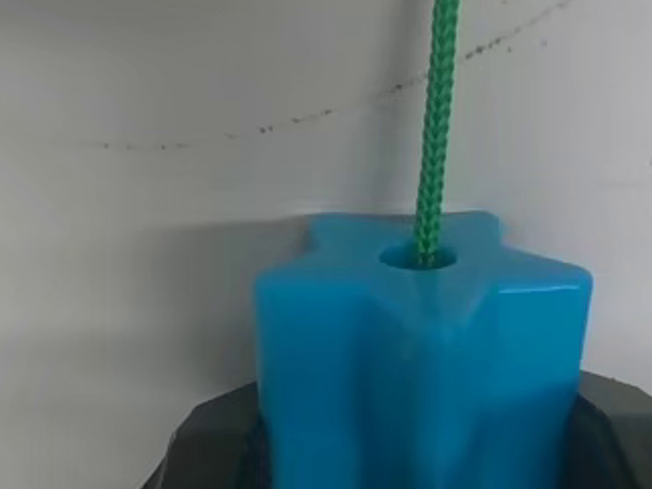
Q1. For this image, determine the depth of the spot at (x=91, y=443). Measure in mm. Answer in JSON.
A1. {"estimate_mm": 104}

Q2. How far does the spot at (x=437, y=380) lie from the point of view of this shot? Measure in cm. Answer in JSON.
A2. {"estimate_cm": 7.2}

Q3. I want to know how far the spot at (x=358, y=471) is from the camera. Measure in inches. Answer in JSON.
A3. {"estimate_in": 3.2}

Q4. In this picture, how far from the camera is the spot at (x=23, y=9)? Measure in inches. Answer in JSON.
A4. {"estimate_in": 3.3}

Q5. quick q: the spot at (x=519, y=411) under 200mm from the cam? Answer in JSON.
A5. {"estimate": true}

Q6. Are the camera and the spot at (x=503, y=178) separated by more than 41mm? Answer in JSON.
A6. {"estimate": true}

